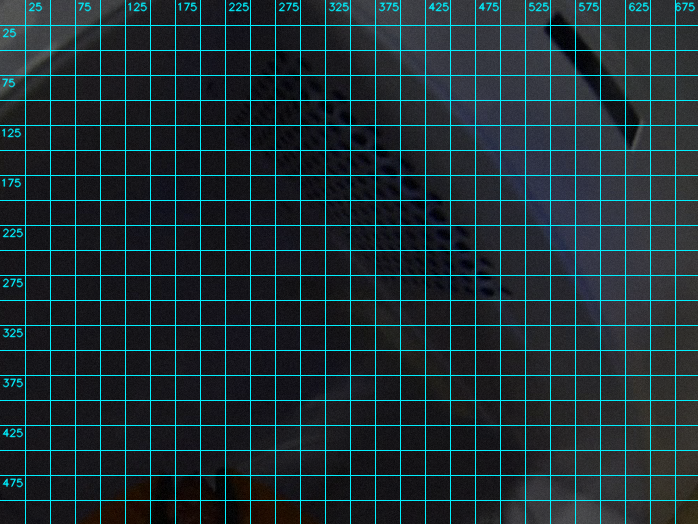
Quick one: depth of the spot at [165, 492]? About 0.102 m
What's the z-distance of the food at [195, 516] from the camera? About 0.092 m
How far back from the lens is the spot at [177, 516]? About 0.090 m
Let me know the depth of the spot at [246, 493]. About 0.108 m
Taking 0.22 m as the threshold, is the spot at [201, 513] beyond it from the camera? No
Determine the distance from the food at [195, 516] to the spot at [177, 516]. About 0.005 m
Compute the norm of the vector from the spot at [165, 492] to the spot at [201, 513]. About 0.016 m
